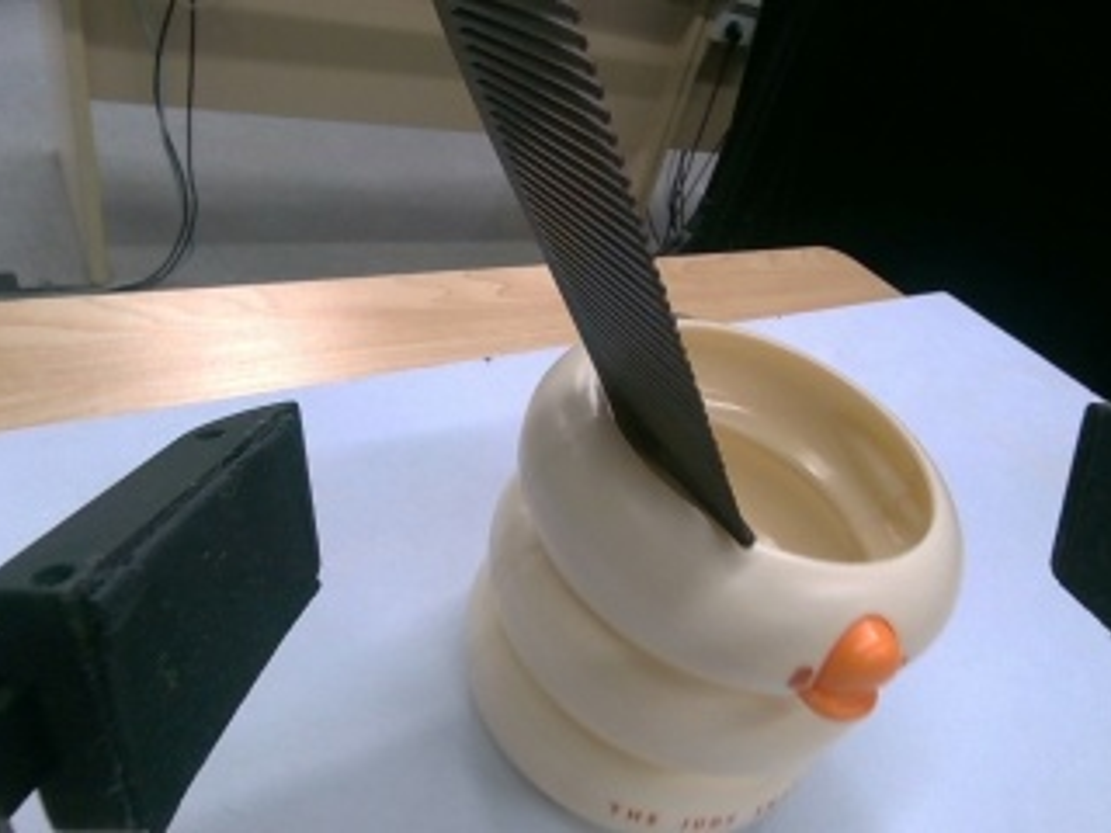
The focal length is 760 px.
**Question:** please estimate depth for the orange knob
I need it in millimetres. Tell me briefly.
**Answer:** I'd say 135 millimeters.

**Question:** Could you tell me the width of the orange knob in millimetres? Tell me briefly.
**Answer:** Close to 20 millimeters.

